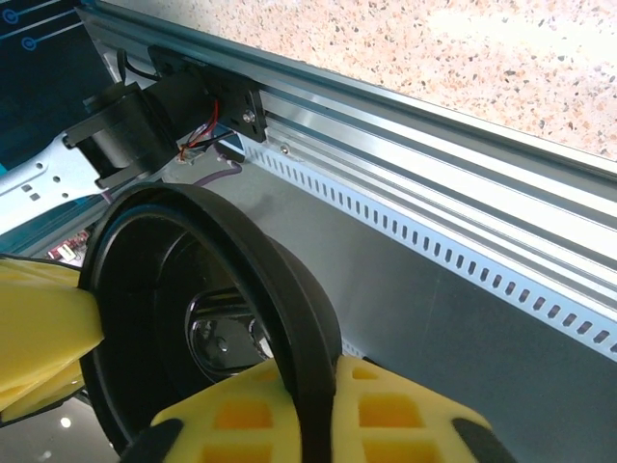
Input: Give the depth of the spot at [154, 330] relative to the camera. (Unit: cm)
Output: 12.5 cm.
Input: The slotted aluminium rail at [434, 164] or the spot at [540, 369], farther from camera?
Output: The spot at [540, 369].
Input: the depth at the spot at [361, 327] (cm)?
Output: 57.7 cm.
Input: For my depth test, please say which of the spot at [329, 314] and the spot at [307, 385] is the farther object.
Output: The spot at [329, 314].
Input: Is the gap between the camera and the spot at [592, 348] smaller than 20 cm? Return a boolean.
Output: False
Input: Between the spot at [307, 385] and the slotted aluminium rail at [434, 164], what's the distance (cm)?
Output: 24.3 cm.
Input: Find out if the spot at [139, 56] is farther than 40 cm from the camera
Return a boolean.
Output: True
Input: what's the real distance the spot at [540, 369] to the spot at [329, 314]
(Unit: cm)
Output: 34.1 cm.
